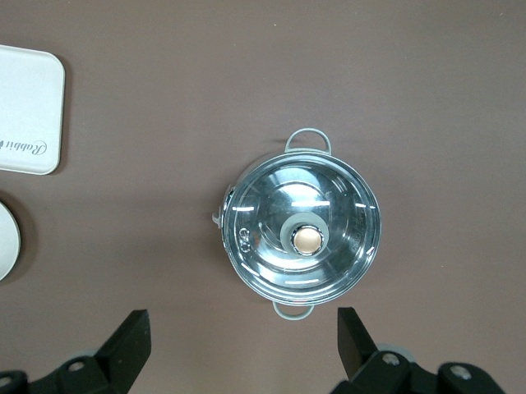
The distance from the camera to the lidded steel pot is 43 centimetres.
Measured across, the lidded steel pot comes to 24 centimetres.
